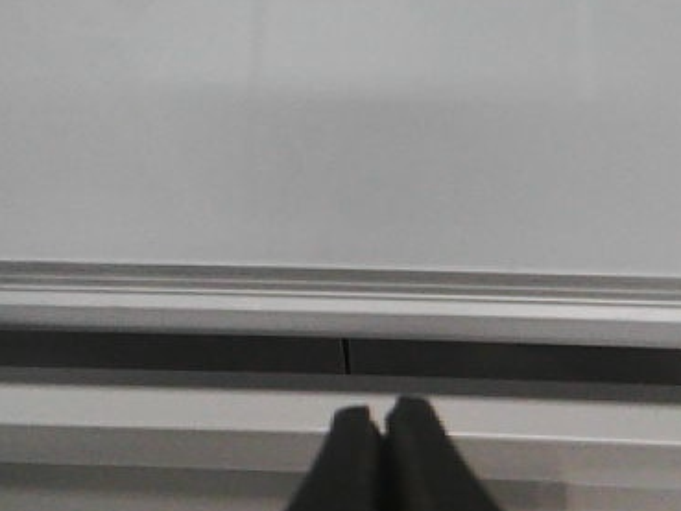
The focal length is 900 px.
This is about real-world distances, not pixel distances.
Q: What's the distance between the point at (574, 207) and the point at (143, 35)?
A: 100 mm
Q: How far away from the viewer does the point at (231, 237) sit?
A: 215 mm
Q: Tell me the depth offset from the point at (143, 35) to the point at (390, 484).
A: -89 mm
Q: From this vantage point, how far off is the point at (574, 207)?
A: 201 mm
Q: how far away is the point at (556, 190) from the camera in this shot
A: 199 mm
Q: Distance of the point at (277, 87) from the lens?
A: 187 mm
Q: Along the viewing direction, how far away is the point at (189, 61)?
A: 185 mm
